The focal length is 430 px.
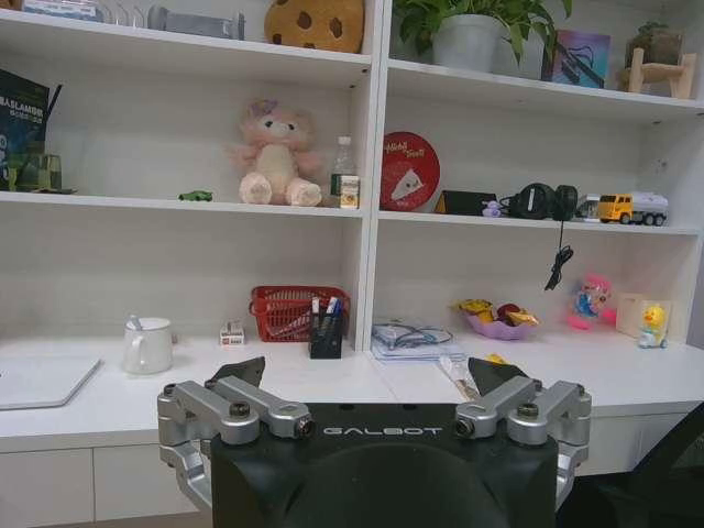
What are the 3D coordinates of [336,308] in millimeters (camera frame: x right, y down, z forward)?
(-24, 99, 1022)

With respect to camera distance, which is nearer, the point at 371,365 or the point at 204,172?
the point at 371,365

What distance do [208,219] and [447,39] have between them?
76.1 cm

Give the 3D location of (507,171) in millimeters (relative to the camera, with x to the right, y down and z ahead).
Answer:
(498, -296, 1325)

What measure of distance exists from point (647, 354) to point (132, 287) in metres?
1.40

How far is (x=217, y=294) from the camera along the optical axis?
1.20 meters

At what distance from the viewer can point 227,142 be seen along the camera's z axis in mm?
1148

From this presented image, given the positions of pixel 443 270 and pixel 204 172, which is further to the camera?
pixel 443 270

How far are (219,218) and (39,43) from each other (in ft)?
1.77

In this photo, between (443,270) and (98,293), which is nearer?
(98,293)

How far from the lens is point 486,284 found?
1370 millimetres

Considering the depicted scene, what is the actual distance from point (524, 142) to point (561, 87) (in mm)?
259

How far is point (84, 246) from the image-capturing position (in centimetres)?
111.6

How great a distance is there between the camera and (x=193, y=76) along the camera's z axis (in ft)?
3.63

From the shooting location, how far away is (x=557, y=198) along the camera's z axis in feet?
3.71

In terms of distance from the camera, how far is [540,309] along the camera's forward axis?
1.42 m

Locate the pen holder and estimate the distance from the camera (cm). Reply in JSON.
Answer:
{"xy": [326, 333], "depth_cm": 98.3}

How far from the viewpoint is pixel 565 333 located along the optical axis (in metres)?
1.31
